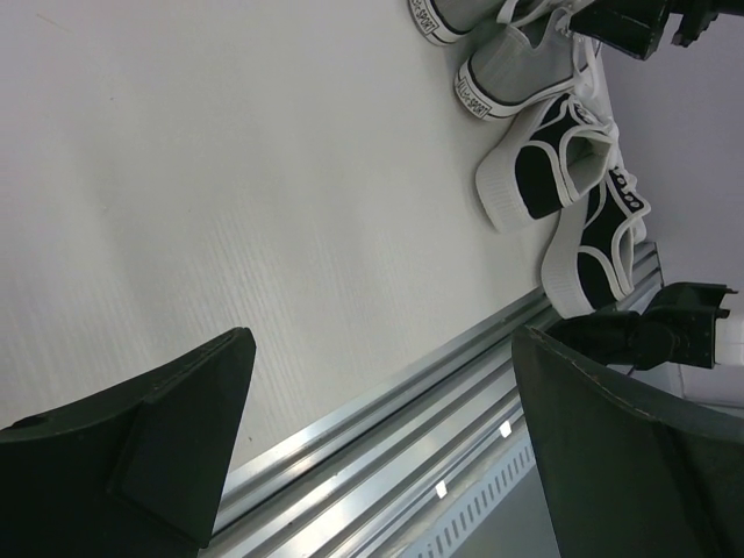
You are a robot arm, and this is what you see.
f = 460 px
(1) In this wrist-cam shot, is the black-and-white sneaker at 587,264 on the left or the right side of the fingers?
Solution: Right.
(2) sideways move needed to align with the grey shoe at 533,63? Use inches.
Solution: Right: 5.3 in.
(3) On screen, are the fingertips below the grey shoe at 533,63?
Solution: Yes.
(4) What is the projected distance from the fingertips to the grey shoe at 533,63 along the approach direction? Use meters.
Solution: 0.326 m.
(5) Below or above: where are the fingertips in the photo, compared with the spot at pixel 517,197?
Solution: Below.
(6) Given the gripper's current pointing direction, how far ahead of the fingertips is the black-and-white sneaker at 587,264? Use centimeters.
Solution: 23.7 cm.
